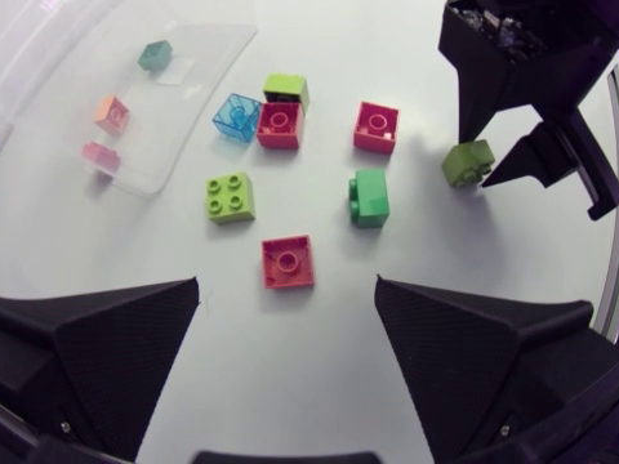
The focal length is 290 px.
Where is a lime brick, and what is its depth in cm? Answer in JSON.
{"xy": [228, 197], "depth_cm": 21.0}
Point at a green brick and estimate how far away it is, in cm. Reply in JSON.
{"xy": [370, 197], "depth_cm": 17.9}
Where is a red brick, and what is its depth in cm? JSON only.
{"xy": [286, 262], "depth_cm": 19.5}
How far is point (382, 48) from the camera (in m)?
0.255
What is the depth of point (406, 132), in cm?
22.2
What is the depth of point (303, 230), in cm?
21.3
